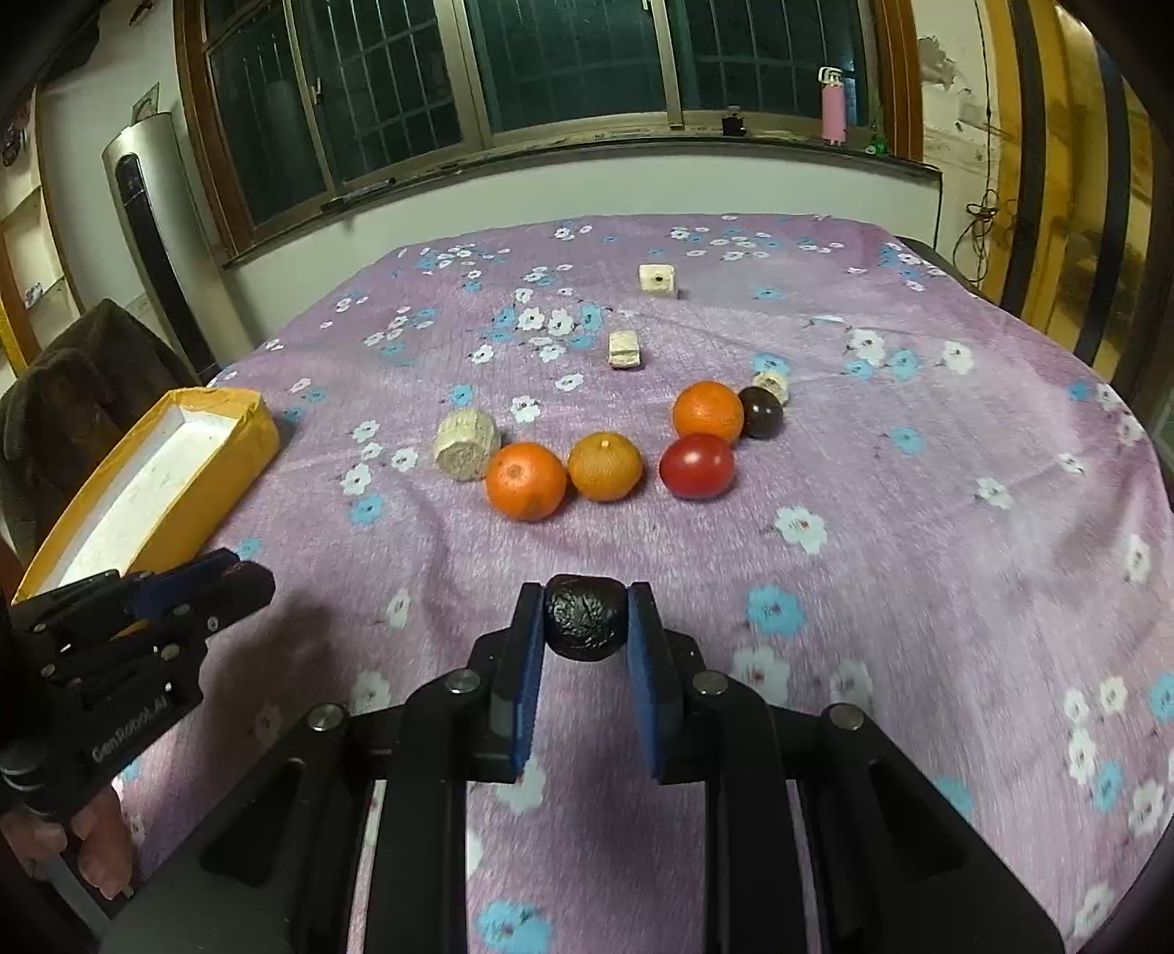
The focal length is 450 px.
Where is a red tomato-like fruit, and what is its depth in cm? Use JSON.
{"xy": [695, 465], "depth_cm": 17.6}
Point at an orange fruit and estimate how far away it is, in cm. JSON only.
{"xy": [605, 465], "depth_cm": 18.2}
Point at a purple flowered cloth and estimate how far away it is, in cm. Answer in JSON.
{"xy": [943, 551], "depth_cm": 14.3}
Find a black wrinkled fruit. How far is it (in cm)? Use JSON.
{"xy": [585, 610], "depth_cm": 10.4}
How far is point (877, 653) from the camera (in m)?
0.124
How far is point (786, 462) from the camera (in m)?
0.195
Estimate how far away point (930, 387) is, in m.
0.208
